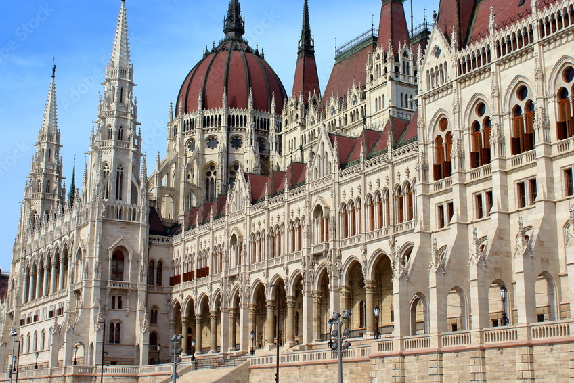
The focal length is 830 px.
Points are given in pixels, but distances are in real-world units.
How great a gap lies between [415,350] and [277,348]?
8.20 meters

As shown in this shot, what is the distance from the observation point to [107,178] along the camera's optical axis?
79.6 m

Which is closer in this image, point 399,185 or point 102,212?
point 399,185

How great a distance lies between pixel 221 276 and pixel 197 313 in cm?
528

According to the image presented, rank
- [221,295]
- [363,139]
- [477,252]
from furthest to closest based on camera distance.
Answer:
[221,295] > [363,139] > [477,252]

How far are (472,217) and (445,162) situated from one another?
14.2 feet

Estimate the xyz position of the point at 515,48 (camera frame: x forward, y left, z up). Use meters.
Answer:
(43.42, -11.92, 7.47)

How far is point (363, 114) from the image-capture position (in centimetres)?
7134

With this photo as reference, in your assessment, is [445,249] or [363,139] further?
[363,139]

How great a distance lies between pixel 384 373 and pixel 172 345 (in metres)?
39.7

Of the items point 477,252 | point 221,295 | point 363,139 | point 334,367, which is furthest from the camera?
point 221,295

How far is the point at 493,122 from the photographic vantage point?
43.1 metres

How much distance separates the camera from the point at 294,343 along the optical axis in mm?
62027

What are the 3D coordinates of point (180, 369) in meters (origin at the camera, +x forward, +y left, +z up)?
(64.51, 8.28, -13.85)

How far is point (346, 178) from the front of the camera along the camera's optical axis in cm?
5845

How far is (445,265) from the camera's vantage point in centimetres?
4299

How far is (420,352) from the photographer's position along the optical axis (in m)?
40.9

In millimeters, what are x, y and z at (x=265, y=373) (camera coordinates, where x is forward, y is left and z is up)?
(53665, 1377, -11774)

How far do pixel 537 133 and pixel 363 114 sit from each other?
104 feet

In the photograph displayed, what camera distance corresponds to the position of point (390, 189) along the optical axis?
53.9m

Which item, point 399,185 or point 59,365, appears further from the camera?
point 59,365

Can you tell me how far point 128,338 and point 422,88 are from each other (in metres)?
41.0

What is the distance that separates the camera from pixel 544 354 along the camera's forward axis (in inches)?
1375
